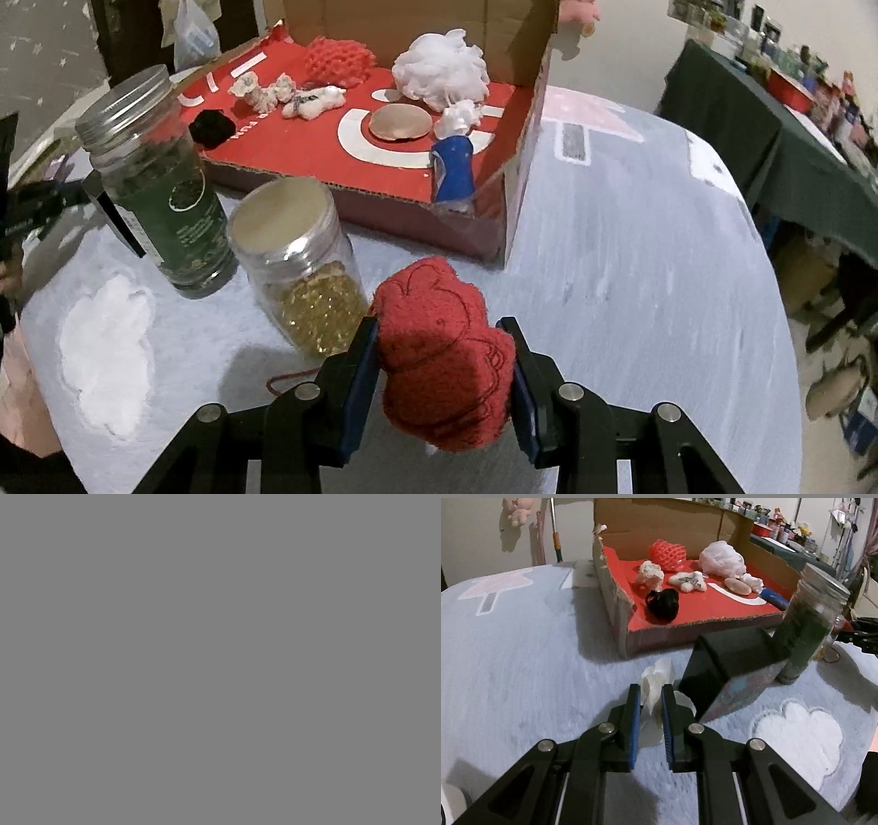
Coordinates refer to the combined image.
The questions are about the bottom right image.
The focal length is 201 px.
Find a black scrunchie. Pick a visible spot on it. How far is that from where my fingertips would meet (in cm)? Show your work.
Where the fingertips would meet: pixel (649, 691), depth ≈ 13.1 cm
Black scrunchie: pixel (663, 606), depth ≈ 21.6 cm
Ahead = object depth − fingertip depth = 21.6 − 13.1 = 8.5 cm
Right of the fingertips ≈ 1.4 cm
Down from the fingertips ≈ -7.1 cm
Distance = √(ahead² + right² + down²) = √(8.5² + 1.4² + (-7.1)²) = 11.2 cm
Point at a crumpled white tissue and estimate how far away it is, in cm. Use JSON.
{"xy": [655, 686], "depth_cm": 11.9}
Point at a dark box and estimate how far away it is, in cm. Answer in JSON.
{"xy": [735, 665], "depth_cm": 11.5}
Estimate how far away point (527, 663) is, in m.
0.170
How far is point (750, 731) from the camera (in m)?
0.145
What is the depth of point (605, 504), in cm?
29.4
